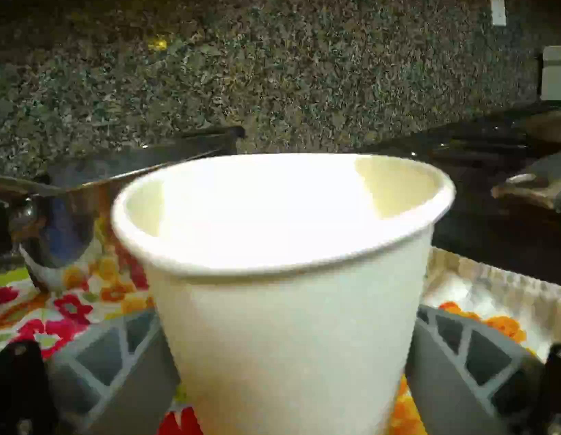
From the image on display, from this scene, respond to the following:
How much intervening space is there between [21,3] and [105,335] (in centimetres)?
47.4

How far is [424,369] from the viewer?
83mm

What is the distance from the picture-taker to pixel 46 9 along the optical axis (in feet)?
1.158

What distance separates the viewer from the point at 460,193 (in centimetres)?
29.7

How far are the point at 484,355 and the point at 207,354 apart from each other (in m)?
0.063

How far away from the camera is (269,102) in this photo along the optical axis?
519 millimetres

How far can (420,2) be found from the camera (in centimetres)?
61.8

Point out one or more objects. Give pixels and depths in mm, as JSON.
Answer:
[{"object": "cup", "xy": [285, 345], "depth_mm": 59}]

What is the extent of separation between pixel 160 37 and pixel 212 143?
26.4 centimetres

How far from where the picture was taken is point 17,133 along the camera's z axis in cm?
37.5

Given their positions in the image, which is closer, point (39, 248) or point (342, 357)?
point (342, 357)

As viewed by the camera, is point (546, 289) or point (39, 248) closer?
point (546, 289)

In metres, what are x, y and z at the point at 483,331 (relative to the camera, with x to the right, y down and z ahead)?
(0.050, 0.028, 0.076)

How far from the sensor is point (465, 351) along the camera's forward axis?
2.95 inches

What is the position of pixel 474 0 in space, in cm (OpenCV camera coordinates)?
(46.7, -52.2, 69.5)

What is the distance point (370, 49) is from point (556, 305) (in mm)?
568

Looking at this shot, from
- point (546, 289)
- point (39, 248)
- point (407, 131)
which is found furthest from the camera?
point (407, 131)

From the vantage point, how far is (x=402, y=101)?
2.135 ft
